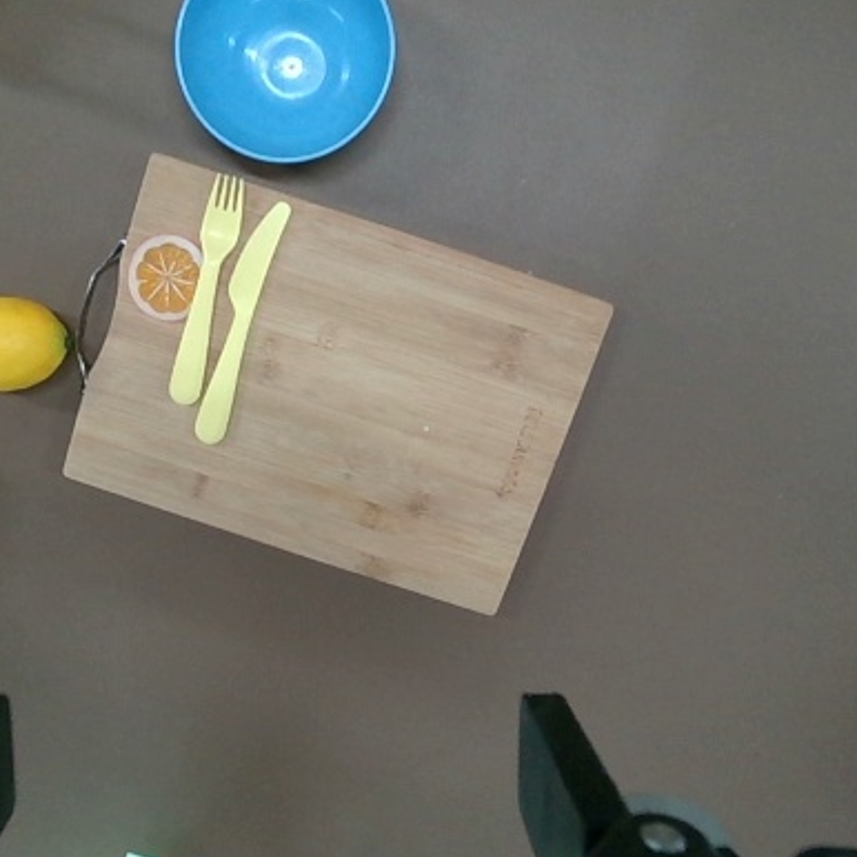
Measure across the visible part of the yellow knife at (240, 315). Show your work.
Actual span ≈ 16.6 cm
Edge pixels: (203, 443), (270, 212)
Span in pixels = √((270 - 203)² + (443 - 212)²) = 241 px
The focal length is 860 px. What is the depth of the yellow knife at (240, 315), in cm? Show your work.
Depth = focal length · actual span / span in pixels = 860 · 16.6 / 241 = 59.2 cm
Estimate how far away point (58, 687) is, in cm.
65.7
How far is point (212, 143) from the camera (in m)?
0.585
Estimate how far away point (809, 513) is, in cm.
60.9
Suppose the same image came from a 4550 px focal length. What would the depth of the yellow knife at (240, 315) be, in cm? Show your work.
Depth = focal length · actual span / span in pixels = 4550 · 16.6 / 241 = 313.4 cm
